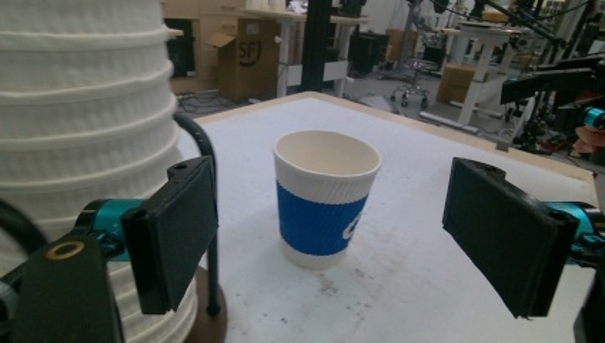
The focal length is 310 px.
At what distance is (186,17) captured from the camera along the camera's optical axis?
2.527 m

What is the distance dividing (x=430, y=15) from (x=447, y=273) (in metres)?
5.767

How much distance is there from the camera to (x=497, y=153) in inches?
19.80

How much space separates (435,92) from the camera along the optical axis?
3624mm

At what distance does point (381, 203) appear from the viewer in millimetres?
341

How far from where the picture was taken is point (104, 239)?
0.074 m

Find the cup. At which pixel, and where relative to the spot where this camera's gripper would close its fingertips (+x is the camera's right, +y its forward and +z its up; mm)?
[324, 195], offset (5, 89, -8)

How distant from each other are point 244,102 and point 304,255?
2.555m

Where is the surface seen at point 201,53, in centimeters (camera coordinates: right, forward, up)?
(-89.7, 274.5, 104.5)

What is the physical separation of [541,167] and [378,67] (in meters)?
4.508

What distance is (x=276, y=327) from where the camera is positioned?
7.90 inches

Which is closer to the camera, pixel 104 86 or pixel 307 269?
pixel 104 86

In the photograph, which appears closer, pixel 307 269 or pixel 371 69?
pixel 307 269

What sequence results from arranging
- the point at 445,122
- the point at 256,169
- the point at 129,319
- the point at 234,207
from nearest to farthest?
1. the point at 129,319
2. the point at 234,207
3. the point at 256,169
4. the point at 445,122

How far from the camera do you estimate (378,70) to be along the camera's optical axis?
451.1cm

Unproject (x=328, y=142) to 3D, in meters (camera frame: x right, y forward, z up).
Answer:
(0.022, 0.261, 0.024)

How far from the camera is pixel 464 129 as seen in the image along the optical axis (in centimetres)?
253.4

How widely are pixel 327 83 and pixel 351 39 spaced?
1.252m
